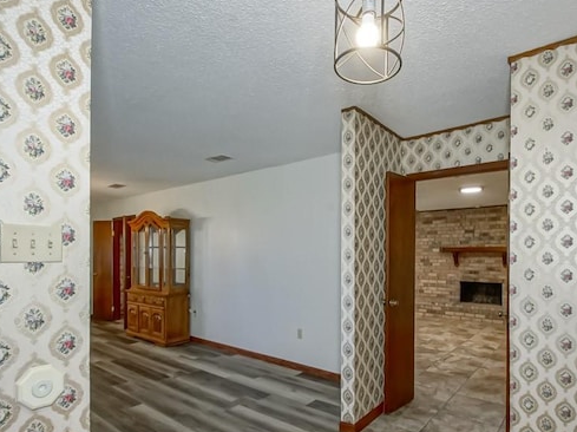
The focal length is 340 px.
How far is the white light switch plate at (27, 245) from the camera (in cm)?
99.3
